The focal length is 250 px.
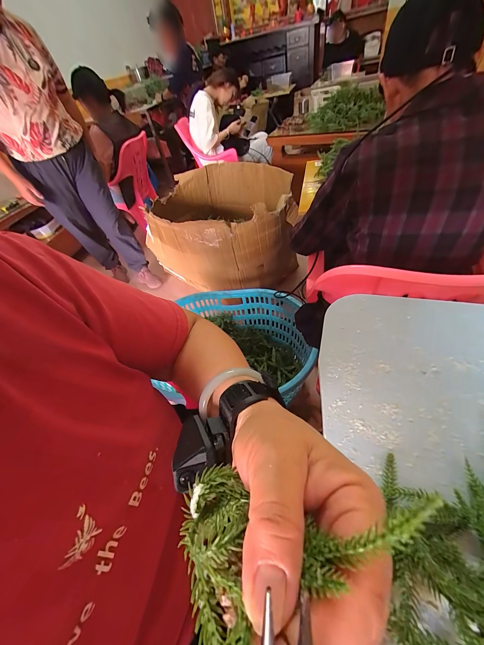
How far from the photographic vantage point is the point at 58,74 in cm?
107.7

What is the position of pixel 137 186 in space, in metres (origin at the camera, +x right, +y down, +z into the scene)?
(-0.700, -0.913, 1.689)

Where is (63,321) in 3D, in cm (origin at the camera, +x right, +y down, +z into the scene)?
(-13.6, -0.1, 19.3)

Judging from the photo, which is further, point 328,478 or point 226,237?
point 226,237

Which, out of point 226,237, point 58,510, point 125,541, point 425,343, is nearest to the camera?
point 58,510

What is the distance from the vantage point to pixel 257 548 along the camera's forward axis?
9.3cm

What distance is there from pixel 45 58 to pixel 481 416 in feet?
5.42

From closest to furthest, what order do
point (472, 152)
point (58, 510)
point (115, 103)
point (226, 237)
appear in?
point (58, 510) → point (472, 152) → point (226, 237) → point (115, 103)

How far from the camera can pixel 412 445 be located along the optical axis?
235 millimetres

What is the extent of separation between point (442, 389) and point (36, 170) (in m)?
1.56

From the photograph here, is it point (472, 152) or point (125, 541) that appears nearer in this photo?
point (125, 541)

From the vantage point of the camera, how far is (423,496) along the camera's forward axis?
202mm

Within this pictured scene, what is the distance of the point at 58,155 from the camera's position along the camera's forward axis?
1091 millimetres

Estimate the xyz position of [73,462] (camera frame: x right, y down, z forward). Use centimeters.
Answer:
(-12.3, 10.2, 18.4)

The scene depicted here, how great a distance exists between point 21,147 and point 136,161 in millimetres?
742

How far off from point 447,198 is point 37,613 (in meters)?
0.70

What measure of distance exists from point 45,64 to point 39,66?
28 millimetres

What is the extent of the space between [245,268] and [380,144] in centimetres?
72.5

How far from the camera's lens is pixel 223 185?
153.0cm

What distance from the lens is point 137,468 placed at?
0.727 feet

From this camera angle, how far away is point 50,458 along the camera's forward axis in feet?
0.57

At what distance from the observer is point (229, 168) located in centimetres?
147.5

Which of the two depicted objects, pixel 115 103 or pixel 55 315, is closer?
pixel 55 315
